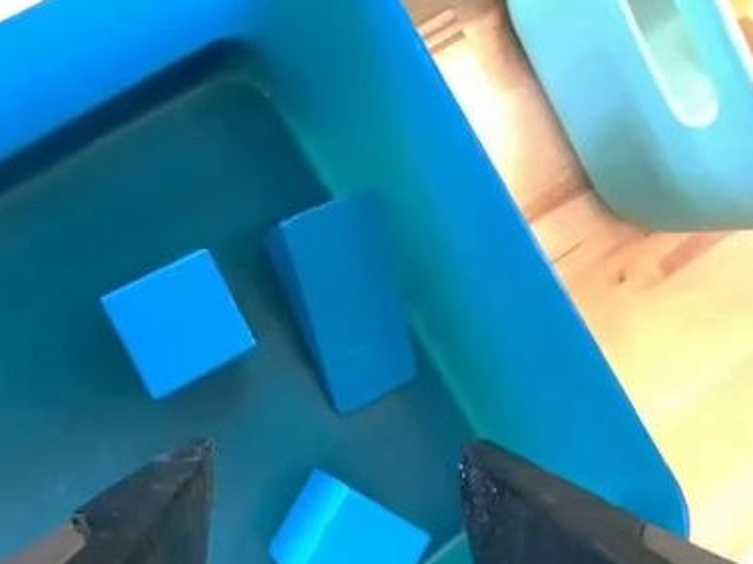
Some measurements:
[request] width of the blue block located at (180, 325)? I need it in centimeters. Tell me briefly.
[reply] Close to 3.0 centimeters.
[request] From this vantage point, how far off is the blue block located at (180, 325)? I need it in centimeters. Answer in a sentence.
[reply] I'd estimate 16.5 centimeters.
